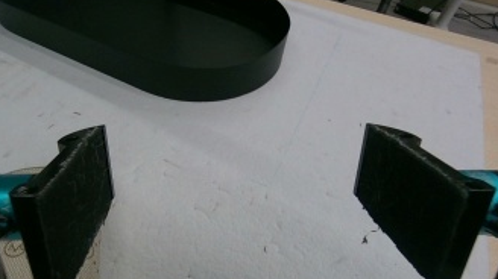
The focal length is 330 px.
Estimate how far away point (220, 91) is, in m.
0.242
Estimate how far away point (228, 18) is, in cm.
32.9
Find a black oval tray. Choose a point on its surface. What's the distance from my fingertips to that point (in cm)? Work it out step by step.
Where the fingertips would meet: at (233, 181), depth ~ 11.2 cm
Black oval tray: at (184, 37), depth ~ 30.6 cm
Forward = object depth - fingertip depth = 30.6 - 11.2 = 19.4 cm
Right of the fingertips ~ -3.0 cm
Down from the fingertips ~ -12.2 cm
Straight-line distance = sqrt(forward**2 + right**2 + down**2) = sqrt(19.4**2 + (-3.0)**2 + (-12.2)**2) = 23.1 cm
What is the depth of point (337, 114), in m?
0.245
